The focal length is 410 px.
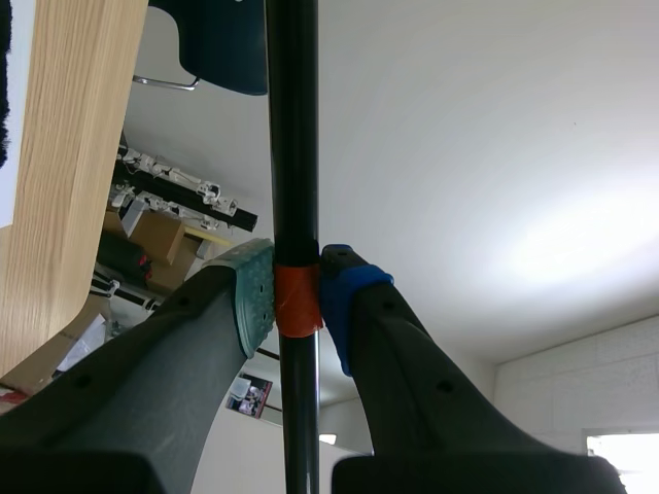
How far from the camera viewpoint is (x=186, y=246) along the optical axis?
2402 mm

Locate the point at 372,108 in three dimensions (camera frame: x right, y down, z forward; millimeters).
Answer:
(115, -435, 1287)

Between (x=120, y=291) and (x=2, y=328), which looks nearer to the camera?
(x=2, y=328)

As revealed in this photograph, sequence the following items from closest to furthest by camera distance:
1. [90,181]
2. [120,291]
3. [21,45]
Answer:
[21,45] < [90,181] < [120,291]

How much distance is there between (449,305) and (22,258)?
2075 millimetres

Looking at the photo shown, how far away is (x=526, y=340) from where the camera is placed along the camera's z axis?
7.440 feet

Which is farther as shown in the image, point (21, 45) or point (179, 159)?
point (179, 159)

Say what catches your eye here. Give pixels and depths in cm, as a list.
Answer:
- rod (293, 154): 10.5 cm

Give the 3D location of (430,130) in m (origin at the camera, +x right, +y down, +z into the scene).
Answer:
(0.304, -0.367, 1.290)

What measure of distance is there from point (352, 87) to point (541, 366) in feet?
6.205

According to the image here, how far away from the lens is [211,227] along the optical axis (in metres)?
1.925

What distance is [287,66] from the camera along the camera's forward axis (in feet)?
0.321

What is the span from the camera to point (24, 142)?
32.9cm

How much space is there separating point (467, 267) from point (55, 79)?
1.757m

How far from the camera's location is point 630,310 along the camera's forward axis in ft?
5.627

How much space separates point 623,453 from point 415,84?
1.604 metres

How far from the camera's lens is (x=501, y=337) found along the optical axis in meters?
2.333

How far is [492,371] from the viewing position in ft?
8.802
